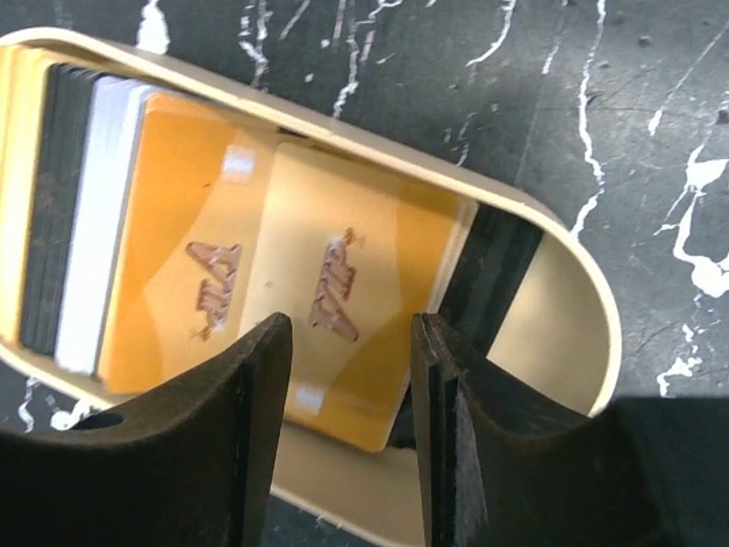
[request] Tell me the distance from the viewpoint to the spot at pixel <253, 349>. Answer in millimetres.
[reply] 111 mm.
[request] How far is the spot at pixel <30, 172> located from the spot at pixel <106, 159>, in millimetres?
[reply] 25 mm.
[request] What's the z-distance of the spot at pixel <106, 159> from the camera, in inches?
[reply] 5.4 in.
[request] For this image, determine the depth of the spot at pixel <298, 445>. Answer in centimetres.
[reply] 16.8 cm.
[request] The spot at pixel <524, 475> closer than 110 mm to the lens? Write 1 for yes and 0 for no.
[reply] 1
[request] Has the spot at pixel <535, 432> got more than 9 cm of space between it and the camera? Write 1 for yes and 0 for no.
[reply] 0
